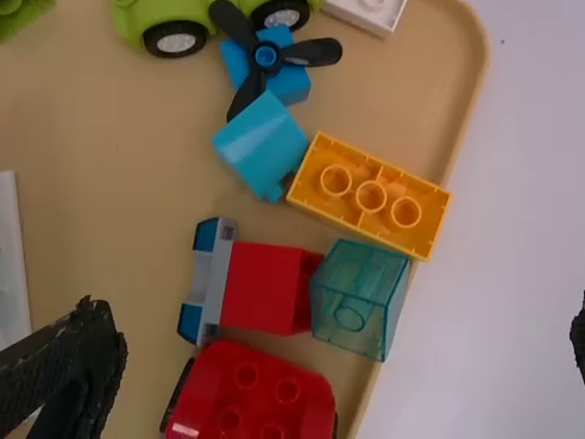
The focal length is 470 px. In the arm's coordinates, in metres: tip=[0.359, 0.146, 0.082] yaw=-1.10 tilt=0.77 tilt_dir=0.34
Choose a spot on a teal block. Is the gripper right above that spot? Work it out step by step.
Teal block: pixel (359, 283)
Spot straight below the gripper: (310, 315)
Error right in the picture ≈ 0.018 m
Error up in the picture ≈ 0.012 m
Picture right, in the arm's axes = (cos(yaw), sin(yaw)) = (cos(-1.10), sin(-1.10)) = (0.454, -0.891)
Picture up, in the arm's axes = (-sin(yaw), cos(yaw)) = (0.891, 0.454)
Move = error right × picture right + error up × picture up = 0.018 × (0.454, -0.891) + 0.012 × (0.891, 0.454) = (0.019, -0.011) m
New position = tip + move = (0.359, 0.146) + (0.019, -0.011) = (0.378, 0.135) m
Distance to move = √(0.019² + (-0.011)²) = 0.022 m
Lined up (within 0.02 m)? 0.022 ≥ 0.02, so no
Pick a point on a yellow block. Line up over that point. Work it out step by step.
Yellow block: pixel (368, 195)
Spot straight below the gripper: (310, 315)
Error right in the picture ≈ 0.024 m
Error up in the picture ≈ 0.048 m
Picture right, in the arm's axes = (cos(yaw), sin(yaw)) = (cos(-1.10), sin(-1.10)) = (0.454, -0.891)
Picture up, in the arm's axes = (-sin(yaw), cos(yaw)) = (0.891, 0.454)
Move = error right × picture right + error up × picture up = 0.024 × (0.454, -0.891) + 0.048 × (0.891, 0.454) = (0.054, 0.000) m
New position = tip + move = (0.359, 0.146) + (0.054, 0.000) = (0.413, 0.146) m
Distance to move = √(0.054² + 0.000²) = 0.054 m
Lined up already (within 0.02 m)? 0.054 ≥ 0.02, so no
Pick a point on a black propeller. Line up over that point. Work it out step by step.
Black propeller: pixel (268, 58)
Spot straight below the gripper: (310, 315)
Error right in the picture ≈ -0.020 m
Error up in the picture ≈ 0.106 m
Picture right, in the arm's axes = (cos(yaw), sin(yaw)) = (cos(-1.10), sin(-1.10)) = (0.454, -0.891)
Picture up, in the arm's axes = (-sin(yaw), cos(yaw)) = (0.891, 0.454)
Move = error right × picture right + error up × picture up = -0.020 × (0.454, -0.891) + 0.106 × (0.891, 0.454) = (0.085, 0.066) m
New position = tip + move = (0.359, 0.146) + (0.085, 0.066) = (0.444, 0.212) m
Distance to move = √(0.085² + 0.066²) = 0.108 m
Lined up already (within 0.02 m)? 0.108 ≥ 0.02, so no
